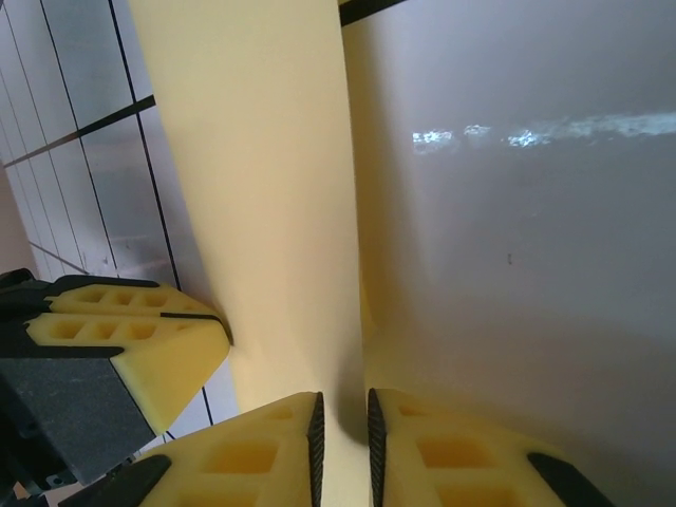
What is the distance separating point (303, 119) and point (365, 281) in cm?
4.0

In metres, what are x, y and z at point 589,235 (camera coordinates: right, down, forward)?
(0.037, -0.003, 0.061)

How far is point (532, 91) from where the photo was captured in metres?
0.06

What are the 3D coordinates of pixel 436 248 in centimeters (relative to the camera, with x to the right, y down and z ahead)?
(1.9, -0.2, 8.2)

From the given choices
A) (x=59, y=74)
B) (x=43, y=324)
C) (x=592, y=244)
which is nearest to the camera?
(x=592, y=244)

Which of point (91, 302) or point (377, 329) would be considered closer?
point (377, 329)

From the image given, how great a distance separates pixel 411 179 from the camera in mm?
82

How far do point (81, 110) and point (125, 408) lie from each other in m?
0.17

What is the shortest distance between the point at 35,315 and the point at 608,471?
17.2cm

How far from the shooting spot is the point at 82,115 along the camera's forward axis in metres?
0.23

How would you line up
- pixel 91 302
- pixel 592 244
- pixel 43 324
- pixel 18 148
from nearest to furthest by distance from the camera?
pixel 592 244 → pixel 43 324 → pixel 91 302 → pixel 18 148

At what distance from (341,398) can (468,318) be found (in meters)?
0.05

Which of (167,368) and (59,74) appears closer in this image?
(167,368)

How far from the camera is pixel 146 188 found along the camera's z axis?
187 millimetres

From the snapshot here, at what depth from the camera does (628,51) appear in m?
0.05

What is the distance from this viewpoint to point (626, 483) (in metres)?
0.07

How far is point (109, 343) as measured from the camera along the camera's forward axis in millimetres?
134

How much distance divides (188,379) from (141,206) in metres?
0.10

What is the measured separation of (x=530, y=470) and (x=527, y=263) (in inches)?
1.25

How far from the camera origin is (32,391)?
12.7 centimetres

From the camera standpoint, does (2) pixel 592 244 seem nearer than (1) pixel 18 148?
Yes

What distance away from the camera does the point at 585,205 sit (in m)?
0.06

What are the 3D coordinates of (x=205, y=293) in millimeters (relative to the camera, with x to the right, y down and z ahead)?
(-54, 14, 171)
